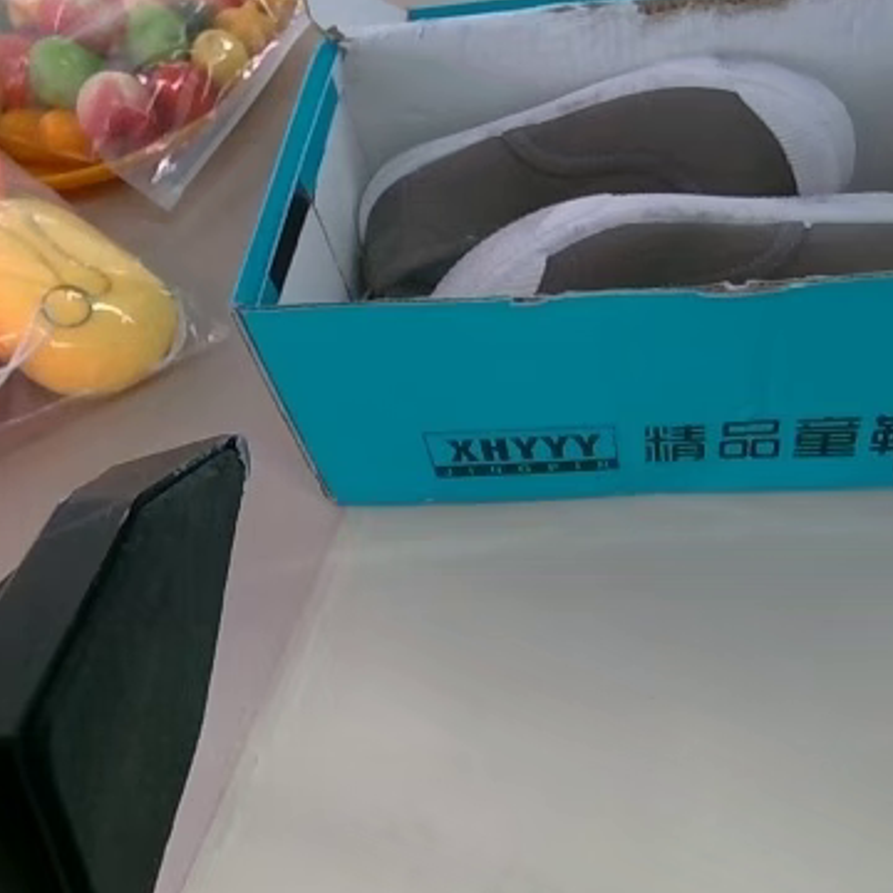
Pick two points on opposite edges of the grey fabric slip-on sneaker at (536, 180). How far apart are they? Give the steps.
Actual span ~ 15.1 cm
Edge pixels: (360, 225), (841, 104)
Span in pixels = sqrt((841 - 360)**2 + (225 - 104)**2) = 496 px
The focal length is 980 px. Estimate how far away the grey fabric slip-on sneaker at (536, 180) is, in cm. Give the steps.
Distance = focal length * actual span / span in pixels = 980 * 15.1 / 496 = 29.8 cm
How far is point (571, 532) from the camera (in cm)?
27.9
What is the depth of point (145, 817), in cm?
7.3
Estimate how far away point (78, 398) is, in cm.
35.2
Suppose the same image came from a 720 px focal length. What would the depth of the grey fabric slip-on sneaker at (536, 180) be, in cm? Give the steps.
Distance = focal length * actual span / span in pixels = 720 * 15.1 / 496 = 21.9 cm
